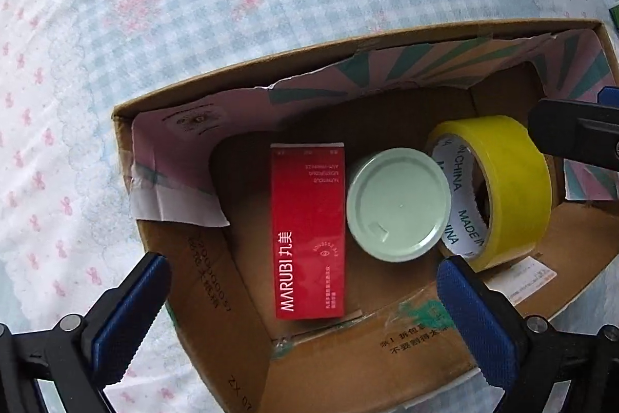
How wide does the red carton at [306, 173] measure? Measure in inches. About 1.6 inches
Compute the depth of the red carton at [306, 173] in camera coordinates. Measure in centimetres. About 17.2 centimetres
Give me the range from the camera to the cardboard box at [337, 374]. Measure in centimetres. About 15.1 centimetres
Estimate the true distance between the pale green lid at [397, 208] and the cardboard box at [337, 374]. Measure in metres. About 0.105 metres
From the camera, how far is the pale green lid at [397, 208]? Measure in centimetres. About 17.9 centimetres
